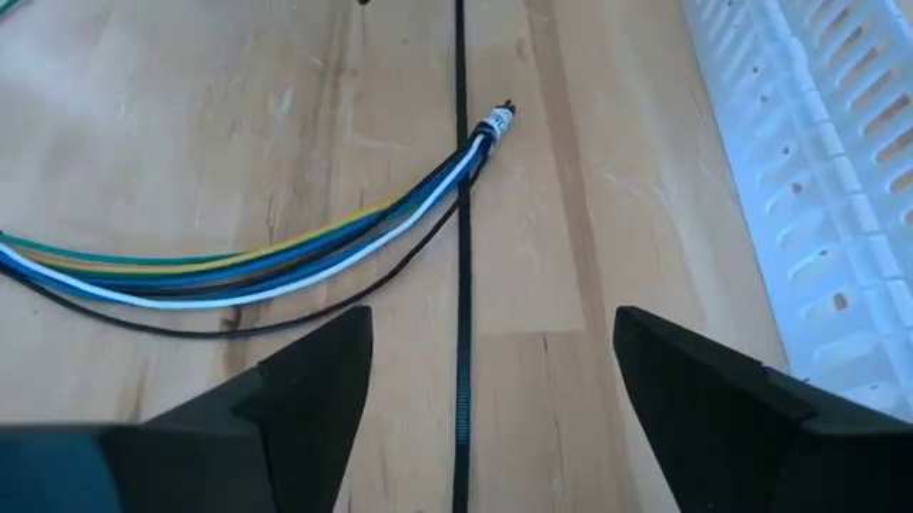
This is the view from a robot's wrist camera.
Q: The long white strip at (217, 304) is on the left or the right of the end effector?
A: Left.
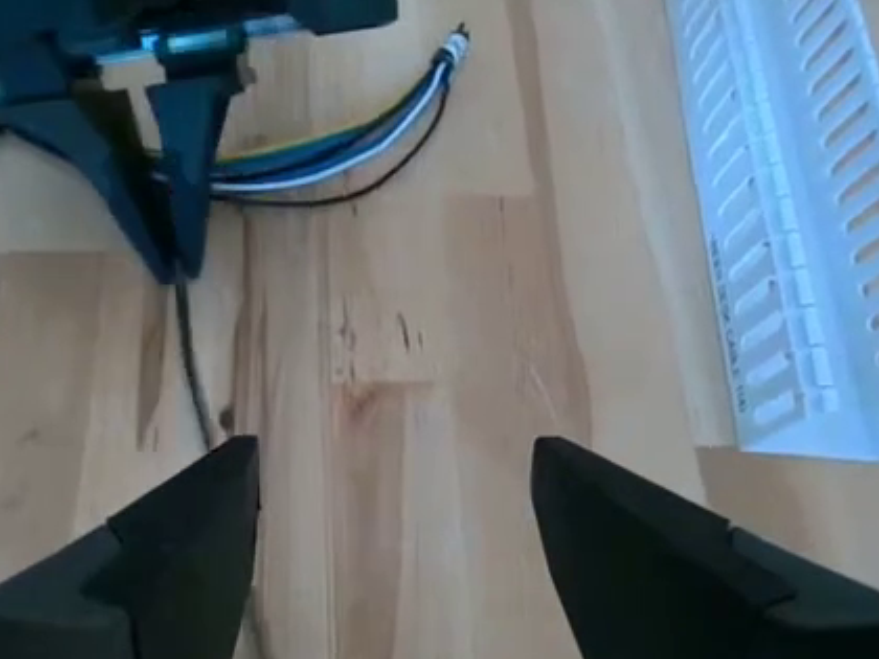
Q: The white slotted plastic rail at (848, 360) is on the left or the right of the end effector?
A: Right.
